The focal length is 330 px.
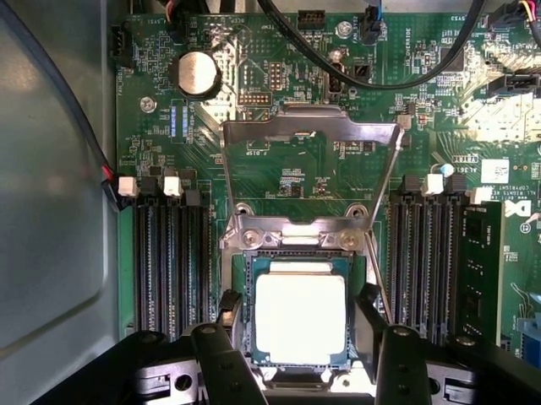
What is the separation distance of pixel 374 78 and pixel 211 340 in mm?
136

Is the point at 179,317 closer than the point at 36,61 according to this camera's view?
No

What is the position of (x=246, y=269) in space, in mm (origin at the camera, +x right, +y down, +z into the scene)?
(-12, 31, 162)

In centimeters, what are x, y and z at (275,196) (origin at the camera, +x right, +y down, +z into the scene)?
(0.2, -0.5, 16.3)

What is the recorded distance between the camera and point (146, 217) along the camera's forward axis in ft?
0.528

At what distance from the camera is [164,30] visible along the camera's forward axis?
0.525ft

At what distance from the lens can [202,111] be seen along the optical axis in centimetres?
16.2

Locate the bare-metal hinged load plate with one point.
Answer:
[308, 132]

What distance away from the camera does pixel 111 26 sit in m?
0.153

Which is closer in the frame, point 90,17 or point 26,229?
point 26,229

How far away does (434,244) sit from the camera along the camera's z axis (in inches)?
6.22

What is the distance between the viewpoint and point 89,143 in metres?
0.143

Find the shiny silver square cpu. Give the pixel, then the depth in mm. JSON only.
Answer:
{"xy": [301, 320], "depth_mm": 156}

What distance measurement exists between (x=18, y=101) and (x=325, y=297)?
140 mm

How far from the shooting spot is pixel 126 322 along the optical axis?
166mm

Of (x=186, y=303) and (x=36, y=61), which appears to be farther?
(x=186, y=303)

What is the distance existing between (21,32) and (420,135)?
0.162 m

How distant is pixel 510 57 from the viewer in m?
0.156

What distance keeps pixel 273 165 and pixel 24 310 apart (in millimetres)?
112
